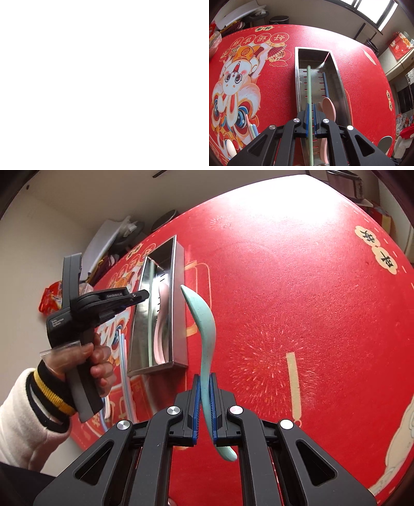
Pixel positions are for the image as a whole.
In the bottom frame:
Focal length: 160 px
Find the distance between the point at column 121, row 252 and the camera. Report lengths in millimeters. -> About 921 mm.
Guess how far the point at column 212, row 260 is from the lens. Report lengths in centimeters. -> Its depth is about 25.8 cm.
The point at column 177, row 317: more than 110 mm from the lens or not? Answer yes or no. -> Yes.
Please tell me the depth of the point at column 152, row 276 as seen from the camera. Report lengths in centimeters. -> I'd say 32.3 cm.
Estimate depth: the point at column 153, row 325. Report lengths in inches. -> Estimated at 11.1 in.
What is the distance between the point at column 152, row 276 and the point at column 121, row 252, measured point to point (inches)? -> 36.4 in or so.
